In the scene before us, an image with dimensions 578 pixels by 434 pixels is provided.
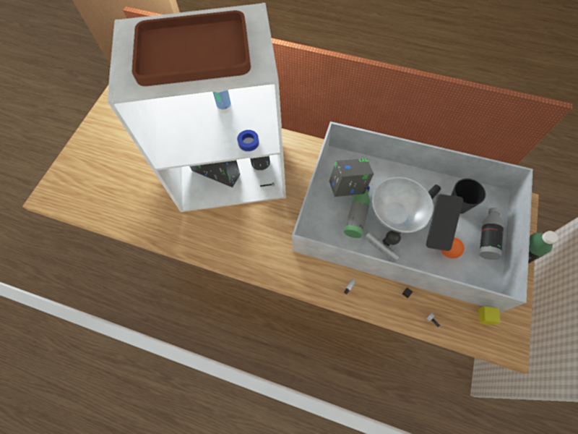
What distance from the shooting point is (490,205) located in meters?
1.142

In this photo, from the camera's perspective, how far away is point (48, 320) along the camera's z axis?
1772mm

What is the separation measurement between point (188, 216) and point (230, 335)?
797 millimetres

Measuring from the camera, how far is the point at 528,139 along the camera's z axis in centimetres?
129.0

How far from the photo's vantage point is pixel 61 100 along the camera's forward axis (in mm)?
2358

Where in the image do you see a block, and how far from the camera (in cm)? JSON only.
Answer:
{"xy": [489, 315], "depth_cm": 96.8}

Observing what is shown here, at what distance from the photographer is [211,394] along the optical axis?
1.618 metres

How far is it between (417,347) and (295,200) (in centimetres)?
100.1

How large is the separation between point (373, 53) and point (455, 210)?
1825mm

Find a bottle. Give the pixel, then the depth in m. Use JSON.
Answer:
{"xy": [357, 215], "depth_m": 1.079}

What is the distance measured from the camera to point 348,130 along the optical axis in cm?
115.0

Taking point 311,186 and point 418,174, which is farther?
point 418,174

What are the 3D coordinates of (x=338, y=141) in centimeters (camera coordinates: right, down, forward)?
(16.3, -24.9, 121.3)

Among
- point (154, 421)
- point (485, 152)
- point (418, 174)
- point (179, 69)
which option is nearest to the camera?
point (179, 69)

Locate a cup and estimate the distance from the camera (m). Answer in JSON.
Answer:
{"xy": [469, 193], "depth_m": 1.125}

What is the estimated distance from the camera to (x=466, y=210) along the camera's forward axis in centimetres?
109.4

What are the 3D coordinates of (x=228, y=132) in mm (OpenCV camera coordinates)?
(-160, -223, 976)

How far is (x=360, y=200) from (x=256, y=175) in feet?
1.130

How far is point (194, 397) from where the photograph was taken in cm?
161.5

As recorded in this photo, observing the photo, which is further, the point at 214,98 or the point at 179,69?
the point at 214,98
